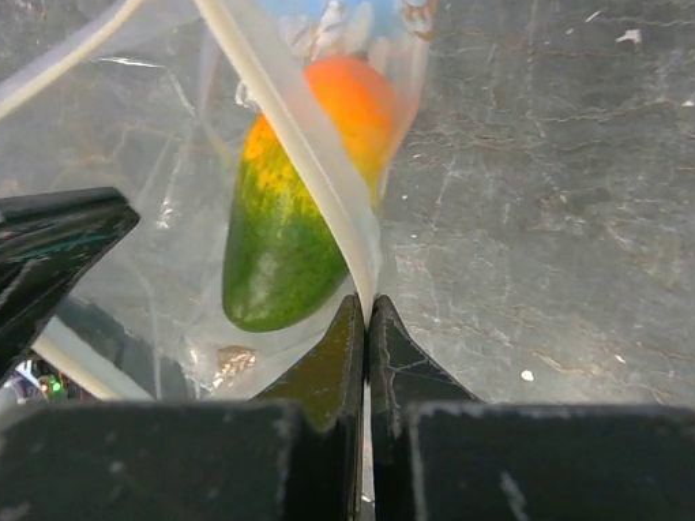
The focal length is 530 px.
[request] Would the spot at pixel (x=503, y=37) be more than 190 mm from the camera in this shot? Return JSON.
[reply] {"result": true}
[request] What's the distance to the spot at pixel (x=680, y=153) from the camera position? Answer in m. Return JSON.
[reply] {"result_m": 0.267}
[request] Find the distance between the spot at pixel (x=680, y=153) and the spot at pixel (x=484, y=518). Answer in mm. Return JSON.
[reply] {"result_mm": 298}
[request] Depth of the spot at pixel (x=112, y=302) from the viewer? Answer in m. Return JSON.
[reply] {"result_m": 0.471}
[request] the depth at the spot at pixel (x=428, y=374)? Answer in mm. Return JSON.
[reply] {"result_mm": 90}
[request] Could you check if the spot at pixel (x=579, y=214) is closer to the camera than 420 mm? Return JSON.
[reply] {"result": true}
